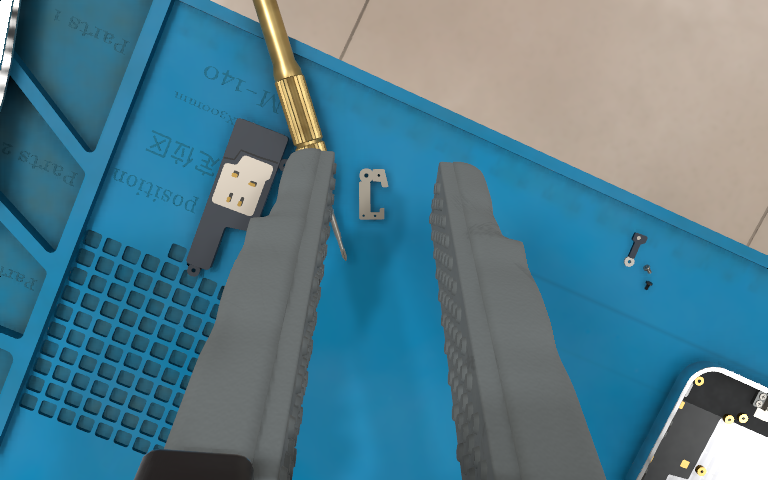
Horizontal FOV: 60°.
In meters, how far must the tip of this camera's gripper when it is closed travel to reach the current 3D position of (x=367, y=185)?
0.050

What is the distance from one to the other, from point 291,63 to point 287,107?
14 mm

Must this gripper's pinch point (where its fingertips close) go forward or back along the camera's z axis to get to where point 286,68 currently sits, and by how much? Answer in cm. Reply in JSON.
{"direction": "forward", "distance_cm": 3.7}

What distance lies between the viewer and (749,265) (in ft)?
0.751

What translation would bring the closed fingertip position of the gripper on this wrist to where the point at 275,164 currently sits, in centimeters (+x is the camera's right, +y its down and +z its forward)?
(-3.5, -1.1, 4.6)

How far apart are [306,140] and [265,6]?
4.2cm

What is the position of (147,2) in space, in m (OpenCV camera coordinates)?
(-0.075, -0.076, 0.211)

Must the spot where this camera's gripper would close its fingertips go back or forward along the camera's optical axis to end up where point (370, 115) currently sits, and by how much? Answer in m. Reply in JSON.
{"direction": "forward", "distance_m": 0.049}

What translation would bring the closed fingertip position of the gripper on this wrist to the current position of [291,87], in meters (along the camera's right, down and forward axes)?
(-0.029, -0.034, 0.038)

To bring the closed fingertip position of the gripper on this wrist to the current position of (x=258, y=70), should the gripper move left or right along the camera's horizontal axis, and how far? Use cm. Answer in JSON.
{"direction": "left", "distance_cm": 4.0}

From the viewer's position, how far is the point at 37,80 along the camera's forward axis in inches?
8.37

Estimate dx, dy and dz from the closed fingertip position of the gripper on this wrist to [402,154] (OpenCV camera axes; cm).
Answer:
(0.6, -1.5, 5.1)

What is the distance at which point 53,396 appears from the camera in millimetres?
227

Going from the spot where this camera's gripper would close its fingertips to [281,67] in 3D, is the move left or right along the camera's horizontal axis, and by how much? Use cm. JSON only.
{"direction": "left", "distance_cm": 3.2}

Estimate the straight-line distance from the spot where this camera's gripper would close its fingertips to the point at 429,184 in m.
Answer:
0.055

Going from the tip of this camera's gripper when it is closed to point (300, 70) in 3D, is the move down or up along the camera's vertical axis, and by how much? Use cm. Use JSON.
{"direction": "up", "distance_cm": 4.0}

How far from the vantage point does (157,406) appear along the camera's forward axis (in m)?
0.229

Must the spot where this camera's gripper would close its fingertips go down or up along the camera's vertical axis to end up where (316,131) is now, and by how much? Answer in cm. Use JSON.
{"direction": "up", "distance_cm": 2.1}

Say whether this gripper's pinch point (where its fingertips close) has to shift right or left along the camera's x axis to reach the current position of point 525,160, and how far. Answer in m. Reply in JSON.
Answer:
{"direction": "right", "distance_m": 0.047}
